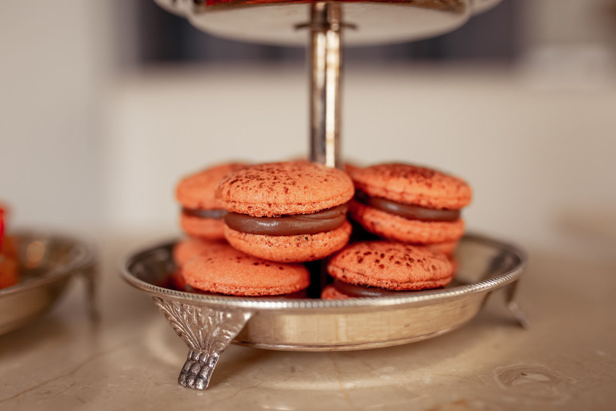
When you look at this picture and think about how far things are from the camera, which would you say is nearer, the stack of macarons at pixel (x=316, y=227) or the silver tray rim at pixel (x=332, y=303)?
The silver tray rim
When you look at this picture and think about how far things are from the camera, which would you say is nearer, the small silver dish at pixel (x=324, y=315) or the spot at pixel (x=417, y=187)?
The small silver dish at pixel (x=324, y=315)
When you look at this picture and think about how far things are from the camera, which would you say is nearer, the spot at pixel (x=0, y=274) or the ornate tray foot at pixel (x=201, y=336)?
The ornate tray foot at pixel (x=201, y=336)
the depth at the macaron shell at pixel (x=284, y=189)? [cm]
24.2 cm
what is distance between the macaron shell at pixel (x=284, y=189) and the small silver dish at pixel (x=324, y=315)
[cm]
4.7 cm
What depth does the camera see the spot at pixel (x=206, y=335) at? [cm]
22.6 cm
